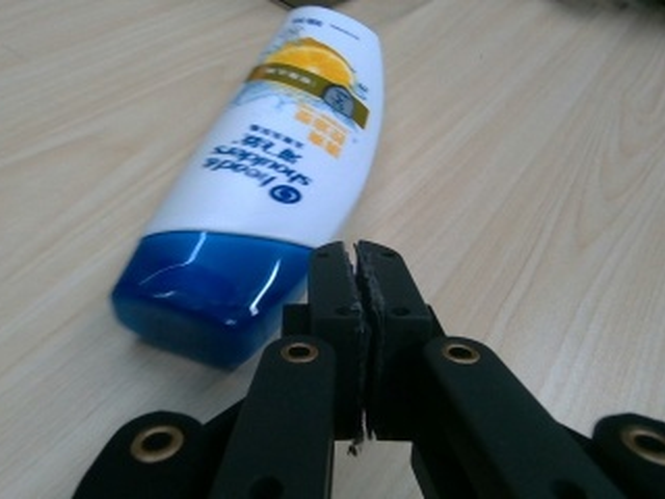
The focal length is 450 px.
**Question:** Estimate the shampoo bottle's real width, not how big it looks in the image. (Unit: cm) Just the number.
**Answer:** 5.5

